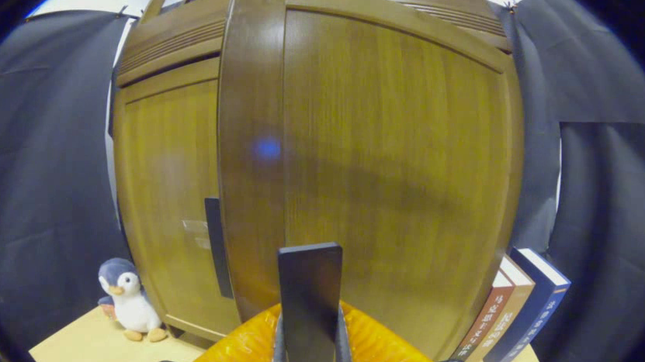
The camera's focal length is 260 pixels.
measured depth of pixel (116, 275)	34.9 centimeters
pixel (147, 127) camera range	28.1 centimeters
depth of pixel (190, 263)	31.1 centimeters
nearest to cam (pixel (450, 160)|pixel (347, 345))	Pixel (347, 345)
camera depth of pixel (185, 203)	29.2 centimeters
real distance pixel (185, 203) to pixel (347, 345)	28.9 centimeters
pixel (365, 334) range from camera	9.2 centimeters
